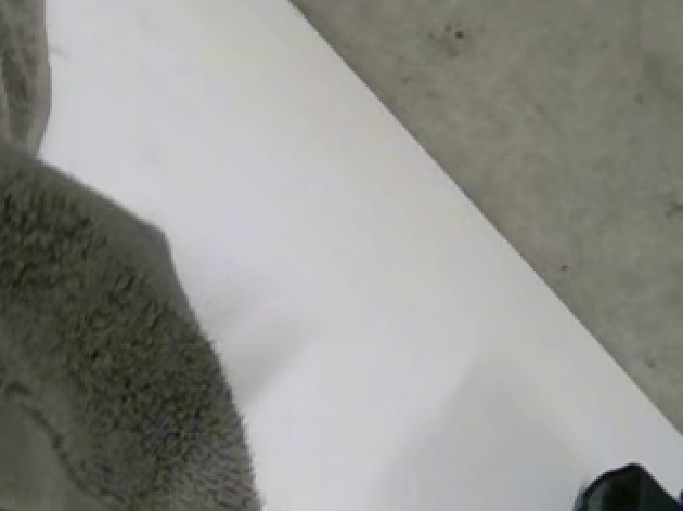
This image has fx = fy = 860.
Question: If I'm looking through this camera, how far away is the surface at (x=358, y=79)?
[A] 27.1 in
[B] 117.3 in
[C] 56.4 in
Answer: A

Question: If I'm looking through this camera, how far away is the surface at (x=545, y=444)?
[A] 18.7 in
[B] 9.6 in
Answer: A

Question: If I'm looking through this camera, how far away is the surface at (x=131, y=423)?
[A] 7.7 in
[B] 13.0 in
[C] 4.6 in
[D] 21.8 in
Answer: A

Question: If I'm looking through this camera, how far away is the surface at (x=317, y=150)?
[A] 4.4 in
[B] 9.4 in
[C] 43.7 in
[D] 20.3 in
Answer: D

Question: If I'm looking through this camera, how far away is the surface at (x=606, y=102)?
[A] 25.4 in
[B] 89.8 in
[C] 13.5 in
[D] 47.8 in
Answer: A

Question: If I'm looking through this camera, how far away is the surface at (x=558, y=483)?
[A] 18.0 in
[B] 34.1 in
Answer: A

